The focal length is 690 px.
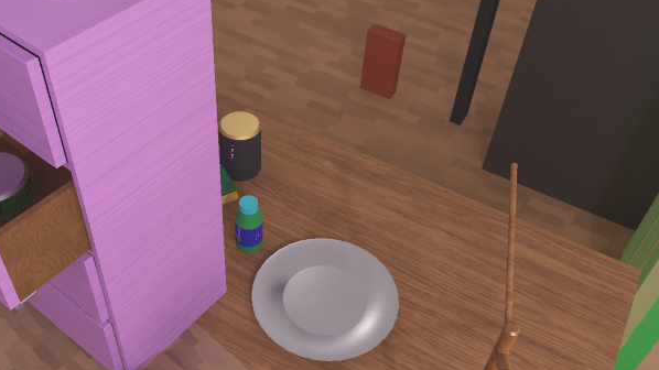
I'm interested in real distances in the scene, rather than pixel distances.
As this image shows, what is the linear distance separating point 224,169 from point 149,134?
49.7cm

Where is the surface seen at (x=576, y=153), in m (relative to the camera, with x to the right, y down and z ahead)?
(0.728, -0.093, 2.062)

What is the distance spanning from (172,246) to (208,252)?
96 mm

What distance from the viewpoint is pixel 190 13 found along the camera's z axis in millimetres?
695

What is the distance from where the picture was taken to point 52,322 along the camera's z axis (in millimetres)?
1006

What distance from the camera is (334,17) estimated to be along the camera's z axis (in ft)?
9.355

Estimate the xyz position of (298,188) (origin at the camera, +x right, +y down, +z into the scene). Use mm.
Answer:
(-57, 7, 1249)

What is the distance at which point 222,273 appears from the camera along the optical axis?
40.87 inches

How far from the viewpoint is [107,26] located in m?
0.612

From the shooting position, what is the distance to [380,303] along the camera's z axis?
3.533 ft

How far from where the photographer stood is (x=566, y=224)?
2137 mm

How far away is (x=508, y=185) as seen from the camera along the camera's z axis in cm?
223.5
